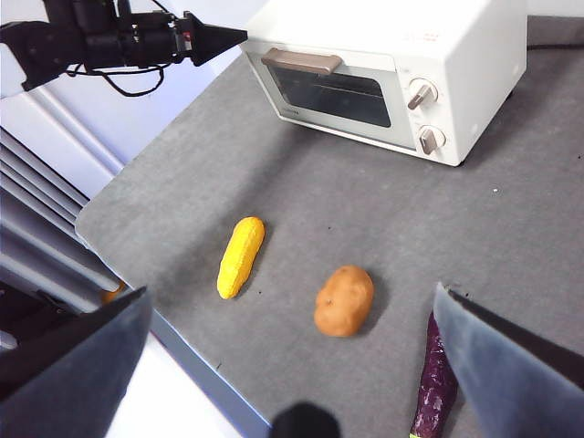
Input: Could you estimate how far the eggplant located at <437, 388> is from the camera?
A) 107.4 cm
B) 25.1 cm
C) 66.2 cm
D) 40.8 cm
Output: D
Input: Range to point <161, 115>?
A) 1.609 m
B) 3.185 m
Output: A
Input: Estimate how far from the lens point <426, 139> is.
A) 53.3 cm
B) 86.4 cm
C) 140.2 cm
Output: A
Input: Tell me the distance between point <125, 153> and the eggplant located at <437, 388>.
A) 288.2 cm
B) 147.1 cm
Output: B
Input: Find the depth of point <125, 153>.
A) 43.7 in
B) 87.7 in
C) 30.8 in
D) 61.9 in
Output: D
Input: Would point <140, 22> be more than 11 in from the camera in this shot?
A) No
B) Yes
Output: B
